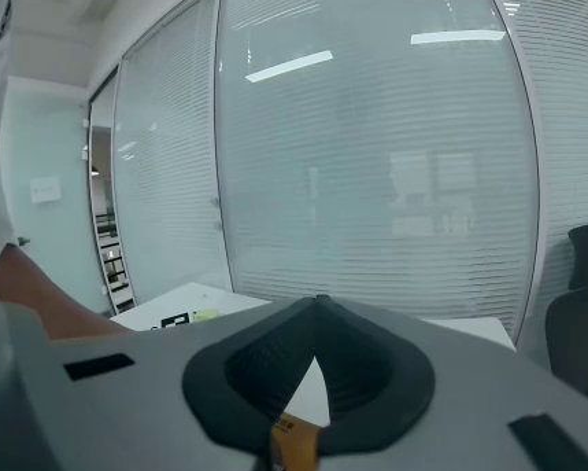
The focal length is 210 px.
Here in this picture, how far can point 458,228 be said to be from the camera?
0.475 metres

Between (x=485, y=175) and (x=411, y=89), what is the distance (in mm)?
315

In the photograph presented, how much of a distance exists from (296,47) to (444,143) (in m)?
0.564

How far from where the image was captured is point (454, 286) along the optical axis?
0.527m

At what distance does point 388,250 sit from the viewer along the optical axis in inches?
22.49

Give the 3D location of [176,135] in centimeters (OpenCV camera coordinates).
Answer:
(-55.3, -43.4, 81.9)

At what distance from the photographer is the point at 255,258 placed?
2.523 ft

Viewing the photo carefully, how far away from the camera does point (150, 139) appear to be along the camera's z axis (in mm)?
913

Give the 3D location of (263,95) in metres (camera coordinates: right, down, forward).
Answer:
(-0.113, -0.469, 0.603)

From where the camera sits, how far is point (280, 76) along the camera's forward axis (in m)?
0.563

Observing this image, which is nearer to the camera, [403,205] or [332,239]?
[403,205]

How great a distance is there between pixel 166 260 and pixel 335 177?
95.6 cm

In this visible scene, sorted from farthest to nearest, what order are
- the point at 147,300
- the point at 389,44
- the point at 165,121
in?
the point at 147,300 > the point at 165,121 > the point at 389,44

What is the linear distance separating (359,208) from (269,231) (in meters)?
0.316

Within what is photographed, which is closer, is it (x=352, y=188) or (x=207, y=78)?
(x=352, y=188)

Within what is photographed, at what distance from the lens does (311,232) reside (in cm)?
65.3

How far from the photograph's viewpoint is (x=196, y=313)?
2.174 ft

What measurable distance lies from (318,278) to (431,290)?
35.6 cm

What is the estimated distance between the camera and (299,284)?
2.362 feet

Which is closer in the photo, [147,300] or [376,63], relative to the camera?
[376,63]

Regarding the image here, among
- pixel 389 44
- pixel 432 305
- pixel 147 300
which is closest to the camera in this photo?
pixel 389 44

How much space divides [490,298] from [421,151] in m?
0.511

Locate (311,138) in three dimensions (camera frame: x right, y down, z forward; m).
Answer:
(0.051, -0.292, 0.576)
